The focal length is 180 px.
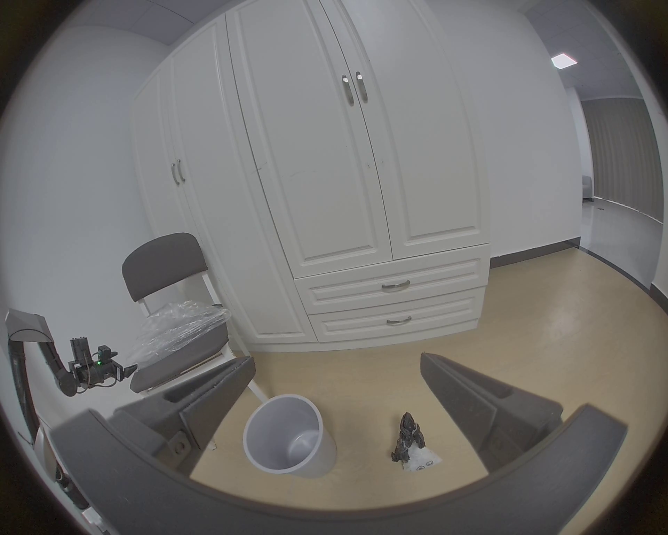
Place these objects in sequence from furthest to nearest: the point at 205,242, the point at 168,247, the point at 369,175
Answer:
the point at 205,242, the point at 168,247, the point at 369,175

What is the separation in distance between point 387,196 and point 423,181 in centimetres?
13.2

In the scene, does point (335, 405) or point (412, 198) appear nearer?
point (412, 198)

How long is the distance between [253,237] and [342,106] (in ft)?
1.86

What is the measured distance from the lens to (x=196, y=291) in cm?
85.2

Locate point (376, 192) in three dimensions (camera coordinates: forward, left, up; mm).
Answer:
(553, -139, 248)

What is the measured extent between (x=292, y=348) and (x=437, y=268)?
0.81 metres

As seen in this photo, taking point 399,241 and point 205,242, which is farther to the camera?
point 205,242

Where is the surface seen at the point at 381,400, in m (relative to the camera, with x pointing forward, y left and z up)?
(0.578, -0.180, -0.503)

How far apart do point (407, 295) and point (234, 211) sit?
762mm

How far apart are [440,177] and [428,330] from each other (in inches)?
25.25

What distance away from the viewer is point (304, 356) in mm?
896

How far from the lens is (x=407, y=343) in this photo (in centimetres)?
79.9

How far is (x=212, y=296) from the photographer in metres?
0.72

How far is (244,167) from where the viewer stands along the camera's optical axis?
1.848ft

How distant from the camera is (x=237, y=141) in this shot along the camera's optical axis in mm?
525

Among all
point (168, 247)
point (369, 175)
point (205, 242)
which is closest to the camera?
point (369, 175)

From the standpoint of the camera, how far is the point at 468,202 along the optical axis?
514mm

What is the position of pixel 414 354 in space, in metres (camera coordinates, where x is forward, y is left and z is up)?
(0.733, -0.365, -0.391)

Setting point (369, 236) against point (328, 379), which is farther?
point (328, 379)

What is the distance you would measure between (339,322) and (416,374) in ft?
1.31

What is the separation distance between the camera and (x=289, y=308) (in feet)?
2.61

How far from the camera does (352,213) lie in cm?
59.3
